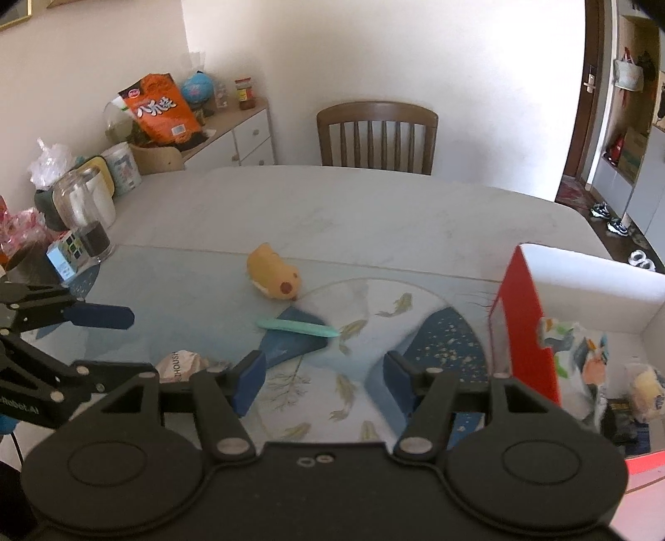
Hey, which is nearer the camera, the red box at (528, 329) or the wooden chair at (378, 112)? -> The red box, by the look of it.
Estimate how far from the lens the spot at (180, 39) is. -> The camera is 91.9 centimeters from the spot at (180, 39).
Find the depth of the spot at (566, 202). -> Roughly 191.1 centimeters from the viewpoint.
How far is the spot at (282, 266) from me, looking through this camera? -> I'd estimate 35.9 centimeters.
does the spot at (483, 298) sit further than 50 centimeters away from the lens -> no
